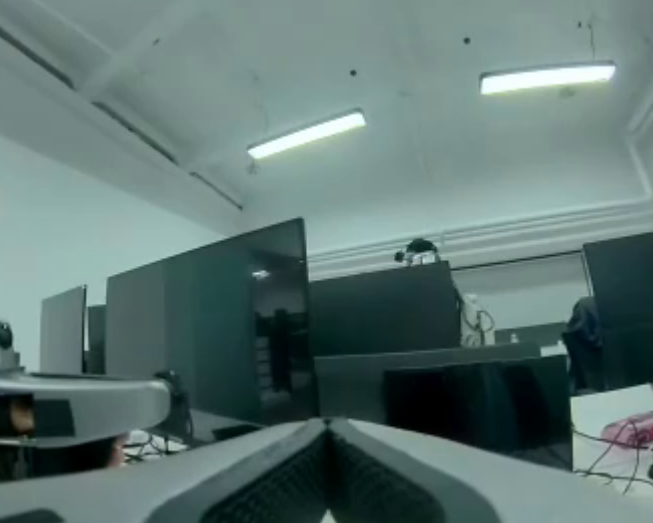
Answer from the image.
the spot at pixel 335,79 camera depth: 275.4 centimeters.
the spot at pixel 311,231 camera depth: 404.9 centimeters.
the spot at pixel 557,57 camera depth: 219.2 centimeters.
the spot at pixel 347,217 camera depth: 385.3 centimeters.
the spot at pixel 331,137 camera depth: 353.9 centimeters.
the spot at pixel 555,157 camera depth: 286.7 centimeters.
